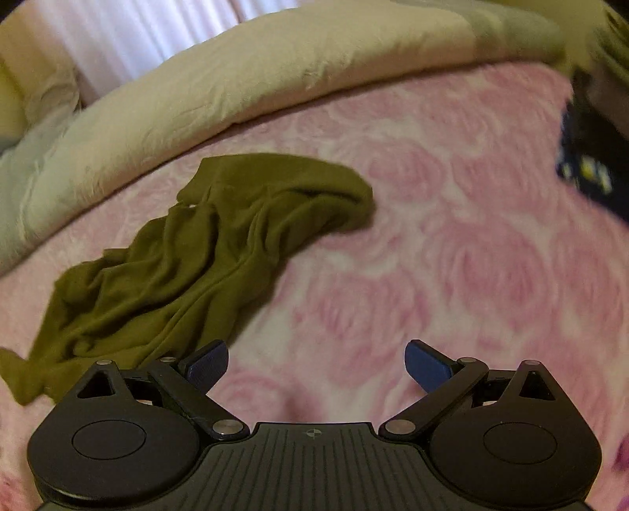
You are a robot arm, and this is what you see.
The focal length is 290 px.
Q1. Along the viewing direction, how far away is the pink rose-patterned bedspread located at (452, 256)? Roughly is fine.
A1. Approximately 0.25 metres.

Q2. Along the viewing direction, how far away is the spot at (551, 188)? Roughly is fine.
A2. Approximately 0.26 metres.

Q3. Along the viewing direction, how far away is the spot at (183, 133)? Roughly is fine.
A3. Approximately 0.43 metres.

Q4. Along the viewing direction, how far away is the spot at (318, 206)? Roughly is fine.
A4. Approximately 0.28 metres.

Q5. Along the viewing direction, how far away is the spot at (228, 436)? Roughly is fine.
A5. Approximately 0.05 metres.

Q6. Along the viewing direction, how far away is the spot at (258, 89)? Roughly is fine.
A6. Approximately 0.41 metres.

